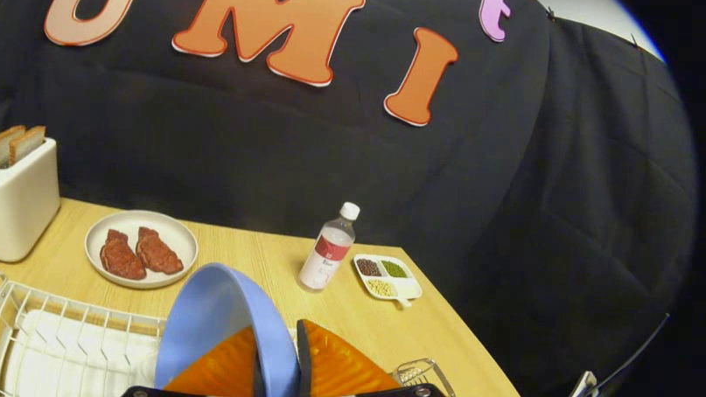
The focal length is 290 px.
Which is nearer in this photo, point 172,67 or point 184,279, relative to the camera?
point 184,279

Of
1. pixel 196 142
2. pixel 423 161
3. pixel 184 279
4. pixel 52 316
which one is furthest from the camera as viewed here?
pixel 423 161

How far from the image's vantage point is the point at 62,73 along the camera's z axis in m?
0.304

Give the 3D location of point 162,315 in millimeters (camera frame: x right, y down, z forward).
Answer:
(-240, 180, 285)

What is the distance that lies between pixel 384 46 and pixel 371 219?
518 millimetres

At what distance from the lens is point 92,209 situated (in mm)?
383

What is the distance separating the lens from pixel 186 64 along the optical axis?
438 mm

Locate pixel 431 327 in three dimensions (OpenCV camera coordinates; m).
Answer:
(0.176, 0.290, 0.512)

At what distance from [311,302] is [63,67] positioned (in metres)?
0.763

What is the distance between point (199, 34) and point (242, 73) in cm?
13.7

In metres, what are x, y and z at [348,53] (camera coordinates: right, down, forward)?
(0.011, -0.365, 0.562)

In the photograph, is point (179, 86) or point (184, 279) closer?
point (184, 279)

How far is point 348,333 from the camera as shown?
1.369ft

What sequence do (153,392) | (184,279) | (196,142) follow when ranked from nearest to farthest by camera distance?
(153,392), (184,279), (196,142)

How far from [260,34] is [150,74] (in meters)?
0.244

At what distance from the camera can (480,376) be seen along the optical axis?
0.405 m

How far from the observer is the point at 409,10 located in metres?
0.557

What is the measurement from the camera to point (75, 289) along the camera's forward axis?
0.745 ft

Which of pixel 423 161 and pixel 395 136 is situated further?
pixel 423 161

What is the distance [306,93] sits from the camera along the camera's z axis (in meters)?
0.571

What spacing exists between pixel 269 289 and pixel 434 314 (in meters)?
0.359

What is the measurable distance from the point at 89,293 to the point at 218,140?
0.427 meters

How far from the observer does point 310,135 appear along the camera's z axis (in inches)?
24.45
